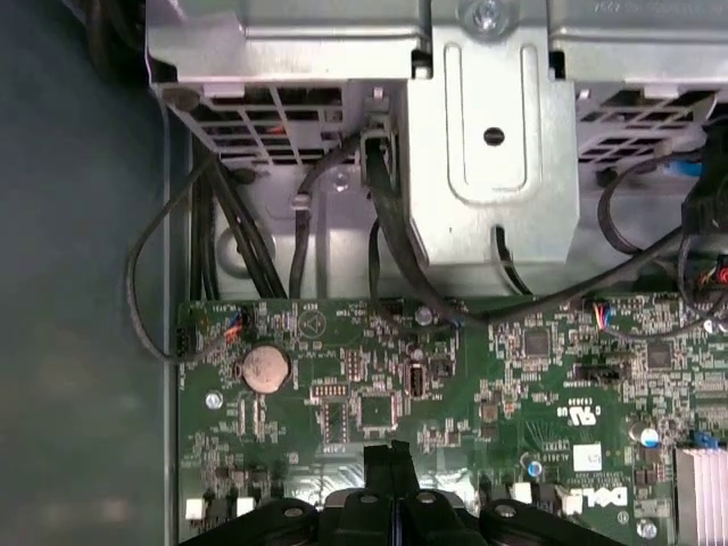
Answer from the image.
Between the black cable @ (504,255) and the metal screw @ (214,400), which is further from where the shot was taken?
metal screw
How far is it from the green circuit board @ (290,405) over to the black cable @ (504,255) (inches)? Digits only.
4.8
